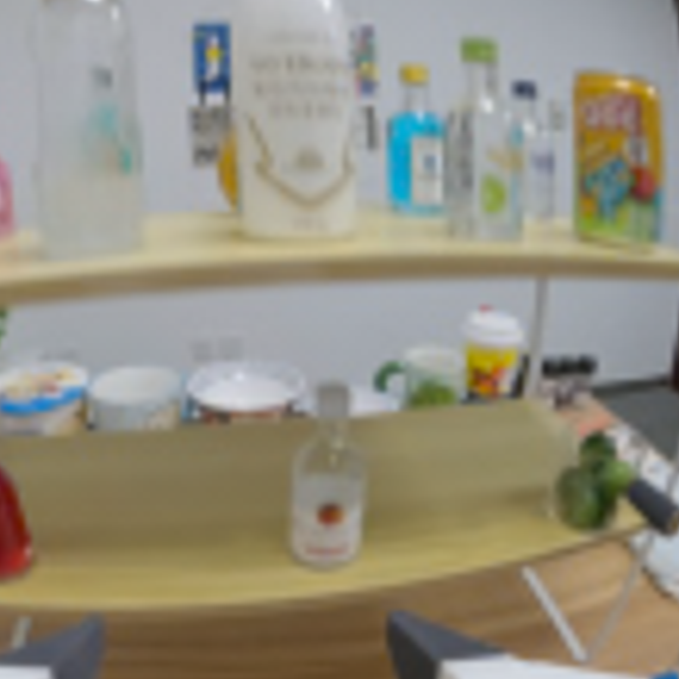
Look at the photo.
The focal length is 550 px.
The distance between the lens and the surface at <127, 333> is 2019mm.
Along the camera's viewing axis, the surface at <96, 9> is 174mm out.
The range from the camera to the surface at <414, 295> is 2254mm.
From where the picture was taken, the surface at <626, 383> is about 2726mm away.
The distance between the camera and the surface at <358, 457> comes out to 269mm.
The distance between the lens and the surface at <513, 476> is 366mm.
